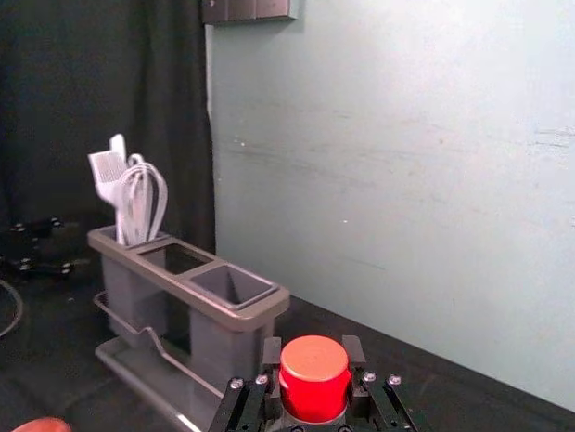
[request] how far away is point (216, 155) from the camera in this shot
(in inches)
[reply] 41.3 in.
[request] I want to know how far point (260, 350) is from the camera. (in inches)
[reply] 11.9 in.
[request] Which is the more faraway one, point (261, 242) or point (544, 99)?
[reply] Point (261, 242).
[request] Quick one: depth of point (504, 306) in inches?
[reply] 27.8 in.
